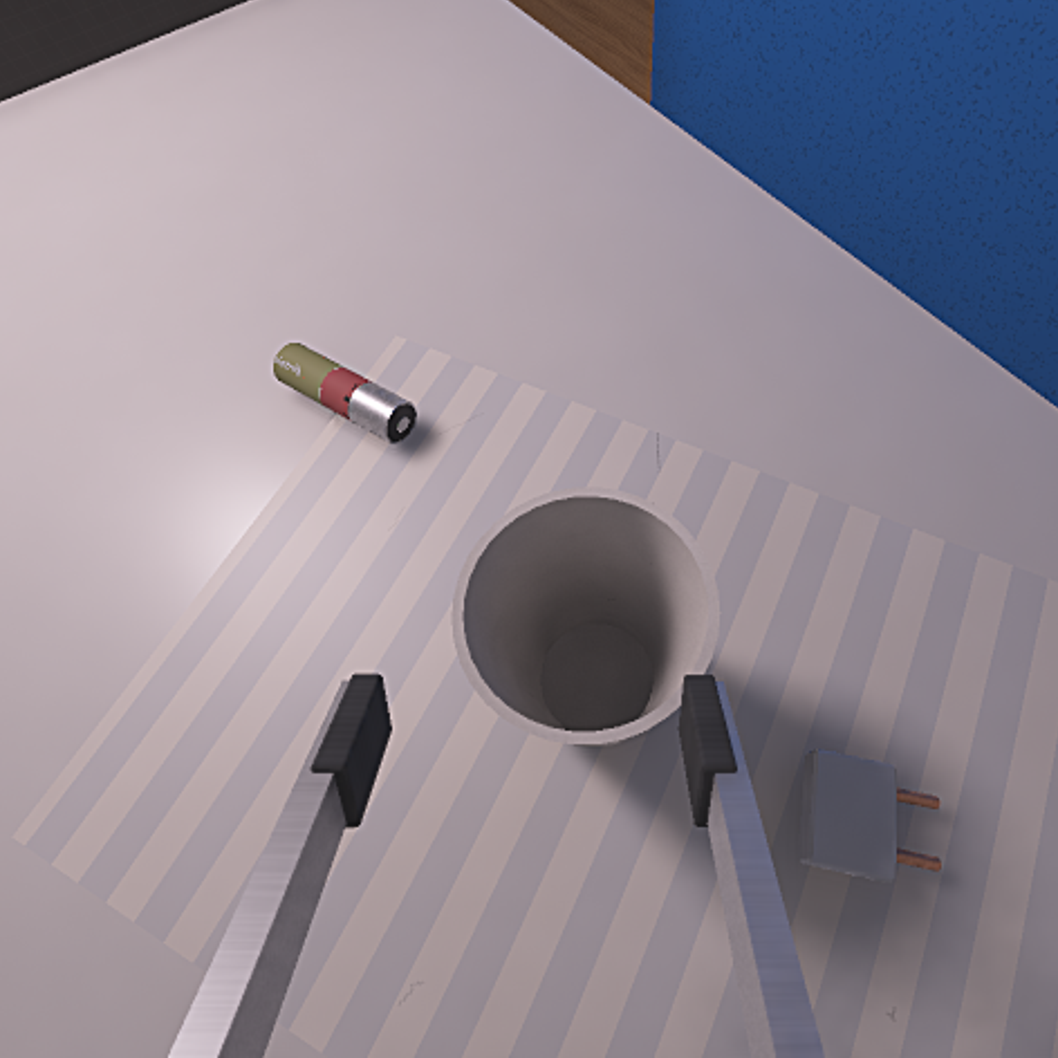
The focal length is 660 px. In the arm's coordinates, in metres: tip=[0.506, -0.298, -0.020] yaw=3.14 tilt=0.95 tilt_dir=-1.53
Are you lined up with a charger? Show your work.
Charger: at (855, 817)
Spot straight below the gripper: (550, 726)
Gap right in the picture ≈ 0.095 m
Gap up in the picture ≈ -0.020 m
Picture right, in the arm's axes = (cos(yaw), sin(yaw)) = (cos(3.14), sin(3.14)) = (-1.000, 0.002)
Picture up, in the arm's axes = (-sin(yaw), cos(yaw)) = (-0.002, -1.000)
Move = gap right × picture right + gap up × picture up = 0.095 × (-1.000, 0.002) + (-0.020) × (-0.002, -1.000) = (-0.095, 0.020) m
Target = tip + move = (0.506, -0.298) + (-0.095, 0.020) = (0.411, -0.278) m
Distance to move = √((-0.095)² + 0.020²) = 0.097 m
Lined up (within 0.02 m)? 0.097 ≥ 0.02, so no
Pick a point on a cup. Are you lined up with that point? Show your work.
Cup: at (586, 615)
Spot straight below the gripper: (550, 726)
Gap right in the picture ≈ 0.006 m
Gap up in the picture ≈ 0.052 m
Picture right, in the arm's axes = (cos(yaw), sin(yaw)) = (cos(3.14), sin(3.14)) = (-1.000, 0.002)
Picture up, in the arm's axes = (-sin(yaw), cos(yaw)) = (-0.002, -1.000)
Move = gap right × picture right + gap up × picture up = 0.006 × (-1.000, 0.002) + 0.052 × (-0.002, -1.000) = (-0.006, -0.052) m
Target = tip + move = (0.506, -0.298) + (-0.006, -0.052) = (0.500, -0.350) m
Distance to move = √((-0.006)² + (-0.052)²) = 0.052 m
Lined up (within 0.02 m)? 0.052 ≥ 0.02, so no
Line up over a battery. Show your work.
Battery: at (346, 393)
Spot straight below the gripper: (550, 726)
Gap right in the picture ≈ -0.102 m
Gap up in the picture ≈ 0.156 m
Picture right, in the arm's axes = (cos(yaw), sin(yaw)) = (cos(3.14), sin(3.14)) = (-1.000, 0.002)
Picture up, in the arm's axes = (-sin(yaw), cos(yaw)) = (-0.002, -1.000)
Move = gap right × picture right + gap up × picture up = -0.102 × (-1.000, 0.002) + 0.156 × (-0.002, -1.000) = (0.102, -0.156) m
Target = tip + move = (0.506, -0.298) + (0.102, -0.156) = (0.608, -0.454) m
Distance to move = √(0.102² + (-0.156)²) = 0.186 m
Lined up before moving (within 0.02 m)? 0.186 ≥ 0.02, so no
